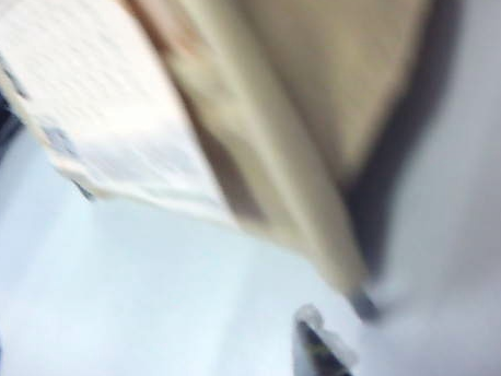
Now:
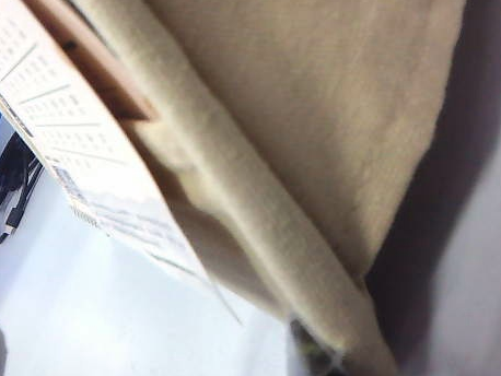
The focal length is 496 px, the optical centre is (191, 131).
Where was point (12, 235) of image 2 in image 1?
out of view
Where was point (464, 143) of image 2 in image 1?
[422, 95]
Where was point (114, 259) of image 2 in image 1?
[94, 222]
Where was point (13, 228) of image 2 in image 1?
out of view
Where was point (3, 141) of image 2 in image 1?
out of view
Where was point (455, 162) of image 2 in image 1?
[415, 109]
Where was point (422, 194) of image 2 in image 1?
[388, 136]
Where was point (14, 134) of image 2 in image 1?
out of view
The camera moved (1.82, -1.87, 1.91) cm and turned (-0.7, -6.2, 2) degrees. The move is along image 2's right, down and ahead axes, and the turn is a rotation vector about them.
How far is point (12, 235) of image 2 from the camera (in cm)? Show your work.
Match in image 1: out of view, so can't triangulate
Depth ≈ 45.1 cm
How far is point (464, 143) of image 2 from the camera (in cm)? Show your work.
Match in image 1: (422, 95)
Lens distortion: small
Corrected for the turn = (422, 95) rotated by (0.7, 6.2, -2) degrees = (490, 77)
Disparity in y = 77 - 143 = -66 px
Pixels from centre = 77 - 131 = -54 px
Depth = (focal length * move down - pixels from centre * move ahead) / disparity = (496 * (-1.87) - (-54) * 1.91) / (-66) = (-927.52 - (-103.14)) / (-66) = -824.38 / (-66) = 12.5 cm
